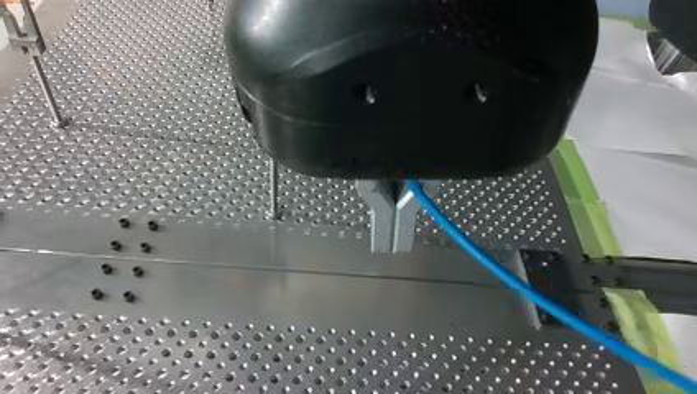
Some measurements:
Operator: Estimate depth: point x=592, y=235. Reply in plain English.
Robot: Point x=592, y=235 lies at roughly 24.6 inches from the camera.
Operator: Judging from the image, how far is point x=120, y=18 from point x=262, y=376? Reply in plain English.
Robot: Between point x=120, y=18 and point x=262, y=376, the distance is 25.8 inches.
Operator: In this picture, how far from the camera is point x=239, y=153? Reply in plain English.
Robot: The range from the camera to point x=239, y=153 is 25.4 inches.
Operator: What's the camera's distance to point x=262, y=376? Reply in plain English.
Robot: The distance from the camera to point x=262, y=376 is 17.9 inches.
